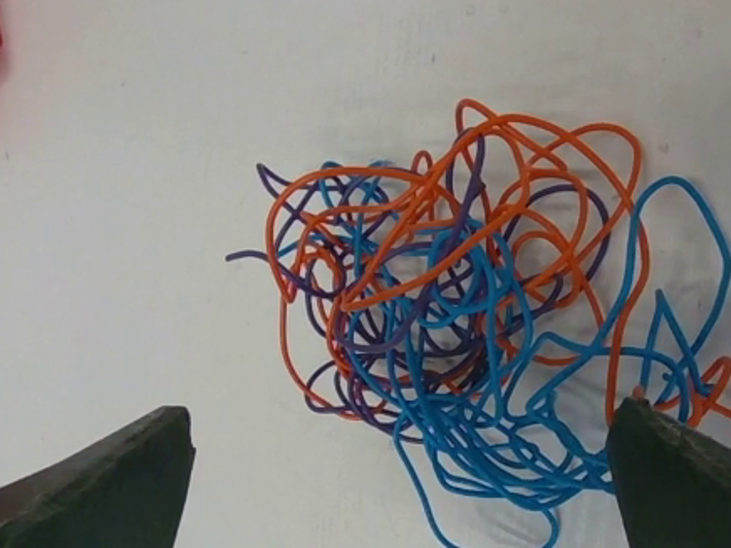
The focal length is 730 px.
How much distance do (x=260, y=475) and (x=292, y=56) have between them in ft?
0.54

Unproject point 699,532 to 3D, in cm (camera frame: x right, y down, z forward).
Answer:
(4.8, 3.7, 9.9)

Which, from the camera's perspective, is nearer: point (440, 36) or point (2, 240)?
point (440, 36)

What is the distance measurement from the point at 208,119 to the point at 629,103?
7.20 inches

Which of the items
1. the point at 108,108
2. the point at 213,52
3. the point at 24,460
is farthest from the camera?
the point at 24,460

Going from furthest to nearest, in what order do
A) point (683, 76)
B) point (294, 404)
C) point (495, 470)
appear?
point (294, 404)
point (495, 470)
point (683, 76)

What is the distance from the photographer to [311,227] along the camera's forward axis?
8.84 inches

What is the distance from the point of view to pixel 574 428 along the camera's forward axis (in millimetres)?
200

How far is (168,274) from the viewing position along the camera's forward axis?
33.3 cm

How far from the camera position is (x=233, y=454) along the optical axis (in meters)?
0.30

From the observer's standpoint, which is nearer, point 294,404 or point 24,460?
point 294,404

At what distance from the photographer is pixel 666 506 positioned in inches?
4.40

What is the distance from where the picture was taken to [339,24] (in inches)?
10.26

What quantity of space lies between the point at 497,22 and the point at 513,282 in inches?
3.08

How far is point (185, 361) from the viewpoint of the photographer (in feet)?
1.07

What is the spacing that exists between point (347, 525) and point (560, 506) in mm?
88

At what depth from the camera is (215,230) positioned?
0.31m

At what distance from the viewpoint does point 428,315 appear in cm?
21.1

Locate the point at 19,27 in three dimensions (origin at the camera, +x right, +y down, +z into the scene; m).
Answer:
(-0.195, -0.138, 0.426)

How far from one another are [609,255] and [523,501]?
75 mm

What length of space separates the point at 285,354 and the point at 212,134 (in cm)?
10.1

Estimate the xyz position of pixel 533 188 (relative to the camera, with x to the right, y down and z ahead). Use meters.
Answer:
(0.049, -0.025, 0.208)

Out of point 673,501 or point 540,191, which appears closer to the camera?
point 673,501
